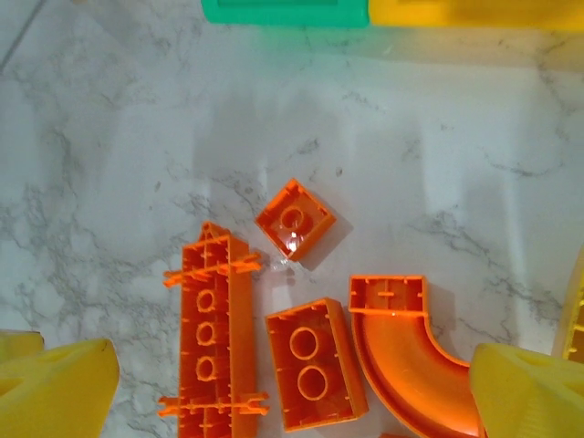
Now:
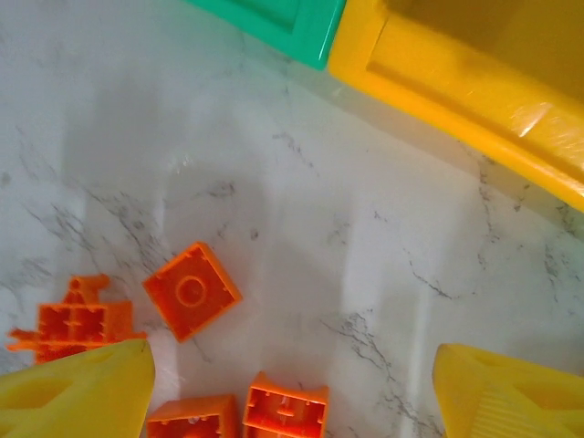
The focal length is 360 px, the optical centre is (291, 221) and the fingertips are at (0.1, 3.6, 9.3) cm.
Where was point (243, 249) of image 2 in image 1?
[331, 186]
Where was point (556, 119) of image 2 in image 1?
out of view
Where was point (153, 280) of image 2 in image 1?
[262, 216]
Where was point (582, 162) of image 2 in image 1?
out of view
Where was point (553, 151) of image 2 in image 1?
out of view
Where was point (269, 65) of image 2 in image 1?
[331, 52]
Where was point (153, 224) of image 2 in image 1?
[259, 187]
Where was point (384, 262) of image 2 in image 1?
[460, 162]
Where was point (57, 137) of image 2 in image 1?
[189, 148]
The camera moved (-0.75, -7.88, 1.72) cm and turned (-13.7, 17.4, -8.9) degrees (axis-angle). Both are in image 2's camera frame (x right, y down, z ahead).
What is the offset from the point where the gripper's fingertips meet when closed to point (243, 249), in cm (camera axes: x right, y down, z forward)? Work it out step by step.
Same point in image 1: (331, 186)
Lens distortion: small
Corrected for the turn = (331, 186) rotated by (13.7, -17.4, 8.9) degrees = (232, 92)
Parallax in y = 92 - 249 = -157 px
Pixels from centre = 92 - 221 = -129 px
Depth = (focal length × move down - pixels from centre × move ahead) / parallax = (360 × (-7.88) - (-129) × 1.72) / (-157) = (-2836.8 - (-221.88)) / (-157) = -2614.92 / (-157) = 16.7 cm
Right of the camera = (x - centre x) × depth / focal length = (243 - 291) × 16.7 / 360 = -2.2 cm
Down from the camera = (y - centre y) × depth / focal length = (249 - 221) × 16.7 / 360 = 1.3 cm
From the fingertips = (right, down, depth) - fingertips = (-2.2, 1.3, 16.7) - (0.1, 3.6, 9.3) = (-2.3, -2.3, 7.4) cm
Would the fingertips close on that exact spot? no
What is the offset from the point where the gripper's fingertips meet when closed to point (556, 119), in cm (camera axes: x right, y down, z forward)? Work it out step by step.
Same point in image 1: out of view, so can't triangulate
Depth ≈ 11.4 cm
Right of the camera = (x - centre x) × depth / focal length = (556 - 291) × 11.4 / 360 = 8.4 cm
Down from the camera = (y - centre y) × depth / focal length = (119 - 221) × 11.4 / 360 = -3.2 cm
From the fingertips = (right, down, depth) - fingertips = (8.4, -3.2, 11.4) - (0.1, 3.6, 9.3) = (8.3, -6.8, 2.1) cm
Would the fingertips close on that exact spot? no
